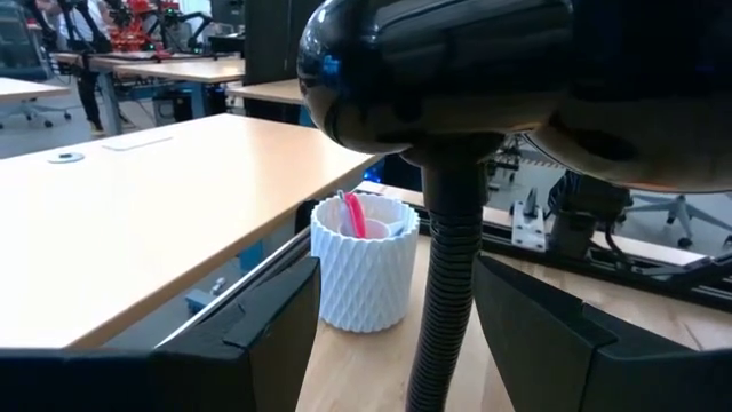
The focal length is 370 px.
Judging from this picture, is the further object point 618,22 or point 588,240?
point 588,240

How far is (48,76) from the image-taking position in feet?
8.962

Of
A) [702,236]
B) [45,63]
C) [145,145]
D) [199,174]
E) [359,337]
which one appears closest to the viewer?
[359,337]

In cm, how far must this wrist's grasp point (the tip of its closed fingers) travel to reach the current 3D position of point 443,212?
2.2

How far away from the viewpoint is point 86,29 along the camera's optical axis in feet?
8.611

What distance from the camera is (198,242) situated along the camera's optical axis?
1.879 ft

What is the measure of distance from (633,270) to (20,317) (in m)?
0.770

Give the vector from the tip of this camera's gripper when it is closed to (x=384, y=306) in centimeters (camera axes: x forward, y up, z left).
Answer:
(27.7, -8.2, -0.7)

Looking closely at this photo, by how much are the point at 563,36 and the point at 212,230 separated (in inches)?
24.03

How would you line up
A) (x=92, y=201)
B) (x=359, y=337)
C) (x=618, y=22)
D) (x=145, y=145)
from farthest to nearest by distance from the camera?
(x=145, y=145)
(x=92, y=201)
(x=359, y=337)
(x=618, y=22)

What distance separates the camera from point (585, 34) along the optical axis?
0.081m

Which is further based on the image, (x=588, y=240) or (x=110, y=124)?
(x=110, y=124)

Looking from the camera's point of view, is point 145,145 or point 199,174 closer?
point 199,174

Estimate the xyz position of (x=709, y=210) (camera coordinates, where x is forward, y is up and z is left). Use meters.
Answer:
(2.451, -0.008, -2.285)

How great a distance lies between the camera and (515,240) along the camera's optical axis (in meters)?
0.567

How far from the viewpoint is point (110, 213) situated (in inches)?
25.04

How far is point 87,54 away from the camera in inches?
100.81

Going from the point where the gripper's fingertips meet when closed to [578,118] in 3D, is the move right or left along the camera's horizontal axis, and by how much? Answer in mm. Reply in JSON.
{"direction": "right", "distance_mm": 41}

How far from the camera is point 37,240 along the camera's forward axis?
1.787 ft

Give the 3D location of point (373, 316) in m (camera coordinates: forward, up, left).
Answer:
(0.386, -0.112, -0.005)

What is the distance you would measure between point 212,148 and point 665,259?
1014mm

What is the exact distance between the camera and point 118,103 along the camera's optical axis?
278.0 centimetres

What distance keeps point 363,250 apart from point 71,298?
0.372 metres

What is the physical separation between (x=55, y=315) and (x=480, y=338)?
0.480m

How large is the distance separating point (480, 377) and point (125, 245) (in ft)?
1.719

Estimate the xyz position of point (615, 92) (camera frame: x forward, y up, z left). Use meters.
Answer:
(0.083, 0.026, -0.056)

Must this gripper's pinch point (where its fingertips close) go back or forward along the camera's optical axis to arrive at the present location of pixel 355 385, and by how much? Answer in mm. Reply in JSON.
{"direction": "forward", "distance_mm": 233}
